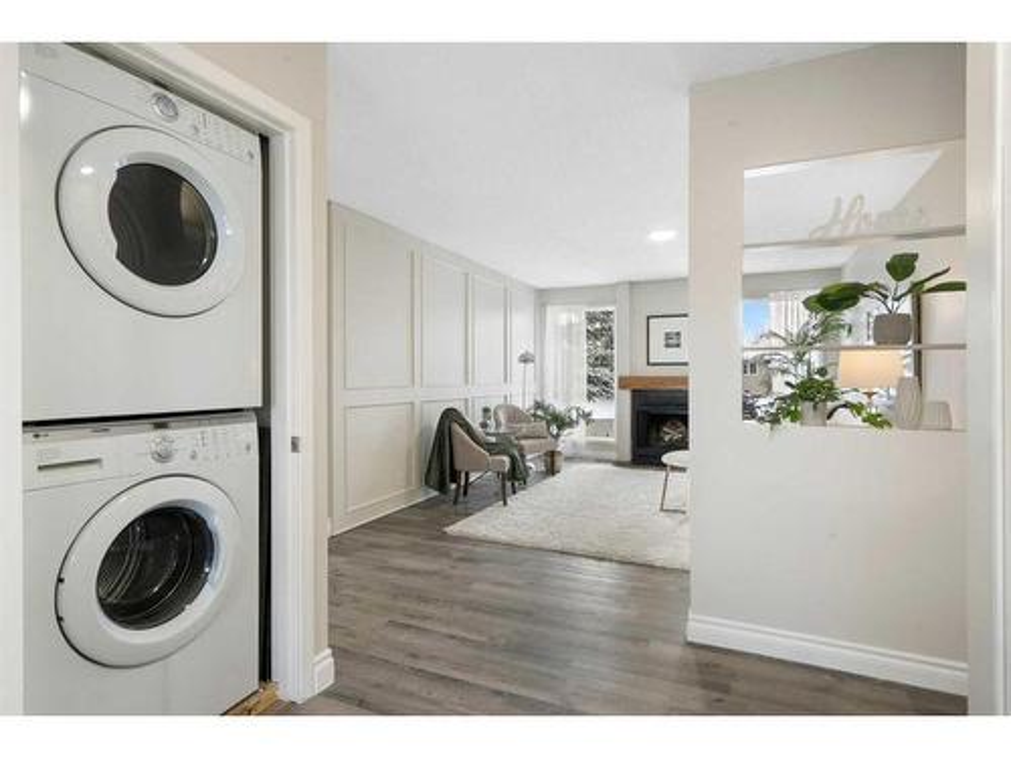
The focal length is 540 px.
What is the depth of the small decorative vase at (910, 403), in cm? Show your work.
Endpoints: (909, 376), (908, 429)
Real size ≈ 19.5 cm
Size in the image = √((909 - 908)² + (429 - 376)²) = 53 px
Distance = focal length × real size / size in the image = 540 × 19.5 / 53 = 198.7 cm
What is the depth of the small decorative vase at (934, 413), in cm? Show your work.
Endpoints: (921, 416), (952, 416)
Real size ≈ 11.1 cm
Size in the image = 952 - 921 = 31 px
Distance = focal length × real size / size in the image = 540 × 11.1 / 31 = 193.4 cm
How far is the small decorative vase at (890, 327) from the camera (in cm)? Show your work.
Endpoints: (872, 329), (912, 329)
Real size ≈ 15.2 cm
Size in the image = 912 - 872 = 40 px
Distance = focal length × real size / size in the image = 540 × 15.2 / 40 = 205.2 cm
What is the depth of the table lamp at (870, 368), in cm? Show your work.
Endpoints: (837, 367), (903, 370)
Real size ≈ 26.6 cm
Size in the image = √((903 - 837)² + (370 - 367)²) = 66 px
Distance = focal length × real size / size in the image = 540 × 26.6 / 66 = 217.6 cm
